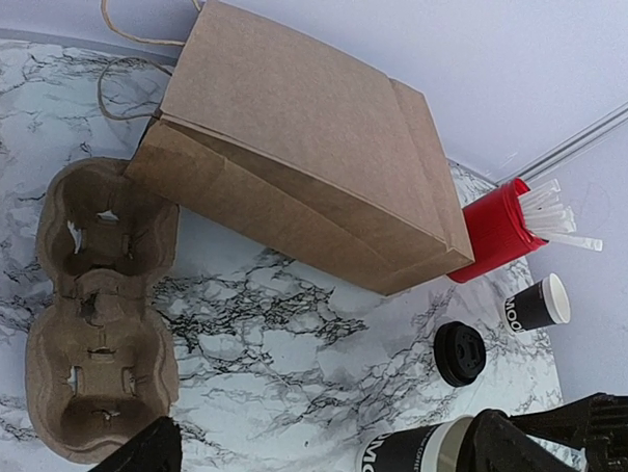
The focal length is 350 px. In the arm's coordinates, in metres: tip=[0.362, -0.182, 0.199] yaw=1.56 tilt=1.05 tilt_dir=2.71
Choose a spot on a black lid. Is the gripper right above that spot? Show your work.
Black lid: at (459, 348)
Going straight down, the gripper lands at: (184, 423)
Error right in the picture ≈ 0.328 m
Error up in the picture ≈ 0.091 m
Picture right, in the arm's axes = (cos(yaw), sin(yaw)) = (cos(1.56), sin(1.56)) = (0.011, 1.000)
Picture up, in the arm's axes = (-sin(yaw), cos(yaw)) = (-1.000, 0.011)
Move = error right × picture right + error up × picture up = 0.328 × (0.011, 1.000) + 0.091 × (-1.000, 0.011) = (-0.087, 0.329) m
Target = tip + move = (0.362, -0.182) + (-0.087, 0.329) = (0.275, 0.147) m
Distance to move = √((-0.087)² + 0.329²) = 0.340 m
Lined up (within 0.02 m)? 0.340 ≥ 0.02, so no
